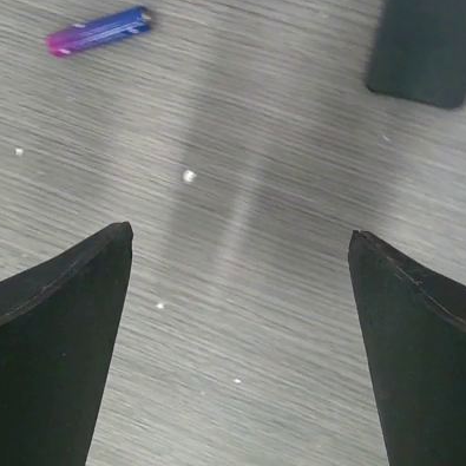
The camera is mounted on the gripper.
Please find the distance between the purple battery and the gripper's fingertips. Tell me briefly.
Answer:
The straight-line distance between the gripper tips and the purple battery is 4.0 inches.
